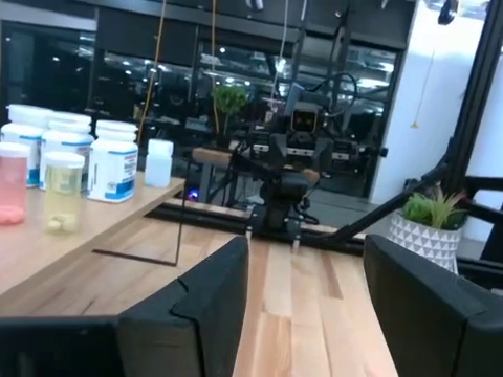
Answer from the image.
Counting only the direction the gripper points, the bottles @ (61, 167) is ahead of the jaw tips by 14 centimeters.
